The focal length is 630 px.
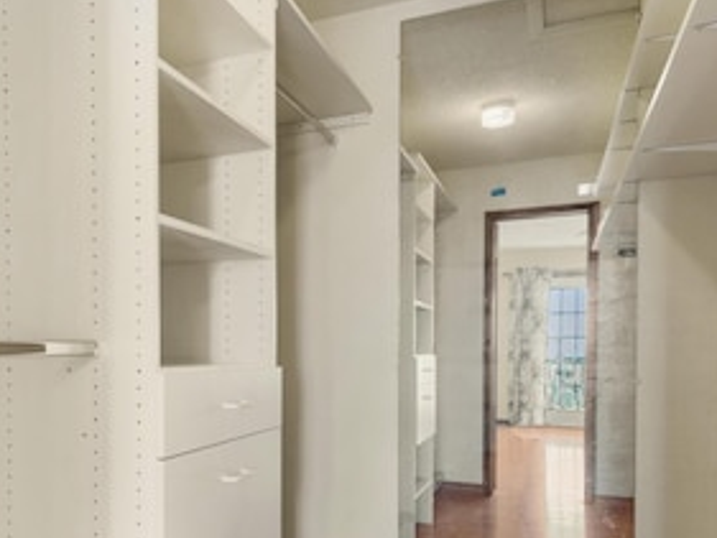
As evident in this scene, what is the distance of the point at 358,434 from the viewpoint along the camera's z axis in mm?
2520

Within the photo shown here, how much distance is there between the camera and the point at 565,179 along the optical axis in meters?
2.86

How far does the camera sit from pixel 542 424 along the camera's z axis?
2.67 meters

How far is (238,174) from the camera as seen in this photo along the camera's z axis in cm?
165

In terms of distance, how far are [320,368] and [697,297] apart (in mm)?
1311

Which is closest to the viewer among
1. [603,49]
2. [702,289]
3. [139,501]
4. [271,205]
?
[139,501]

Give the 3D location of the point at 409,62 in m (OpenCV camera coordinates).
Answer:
(0.16, -0.82, 2.76)

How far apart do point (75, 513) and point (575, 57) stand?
2.50 meters

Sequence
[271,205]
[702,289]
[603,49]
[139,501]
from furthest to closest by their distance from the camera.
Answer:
[603,49] → [702,289] → [271,205] → [139,501]

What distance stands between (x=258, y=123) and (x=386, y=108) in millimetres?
1108

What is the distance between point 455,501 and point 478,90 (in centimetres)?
182

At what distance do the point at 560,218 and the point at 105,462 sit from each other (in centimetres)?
222

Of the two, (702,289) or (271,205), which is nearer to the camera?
(271,205)

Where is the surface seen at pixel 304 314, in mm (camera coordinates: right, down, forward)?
(-257, 206, 2631)

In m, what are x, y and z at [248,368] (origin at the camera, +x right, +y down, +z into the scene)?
(-0.26, 0.23, 1.38)

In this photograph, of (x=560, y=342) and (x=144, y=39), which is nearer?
(x=144, y=39)

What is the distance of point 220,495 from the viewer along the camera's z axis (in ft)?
4.00

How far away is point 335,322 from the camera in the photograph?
8.54 ft

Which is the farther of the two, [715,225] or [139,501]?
[715,225]

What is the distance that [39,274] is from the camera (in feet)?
3.69

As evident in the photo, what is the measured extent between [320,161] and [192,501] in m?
1.79

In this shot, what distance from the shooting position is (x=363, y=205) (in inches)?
103

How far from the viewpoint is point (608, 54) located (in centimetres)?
274
